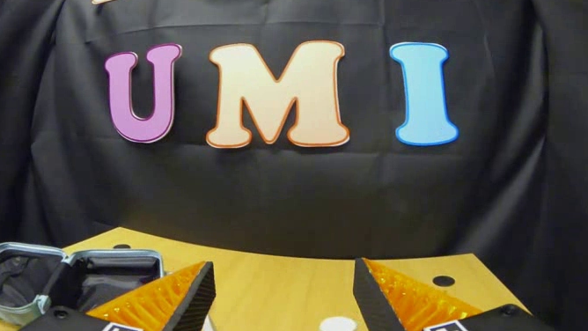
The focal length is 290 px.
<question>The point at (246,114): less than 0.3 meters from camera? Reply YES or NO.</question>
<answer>NO.</answer>
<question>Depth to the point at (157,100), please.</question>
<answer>75.5 centimeters.</answer>
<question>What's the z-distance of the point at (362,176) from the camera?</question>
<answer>70.8 centimeters.</answer>
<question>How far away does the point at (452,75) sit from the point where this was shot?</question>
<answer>67.1 centimeters.</answer>
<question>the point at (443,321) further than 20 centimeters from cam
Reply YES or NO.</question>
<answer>NO.</answer>
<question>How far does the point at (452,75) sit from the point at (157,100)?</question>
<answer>86.5 centimeters.</answer>
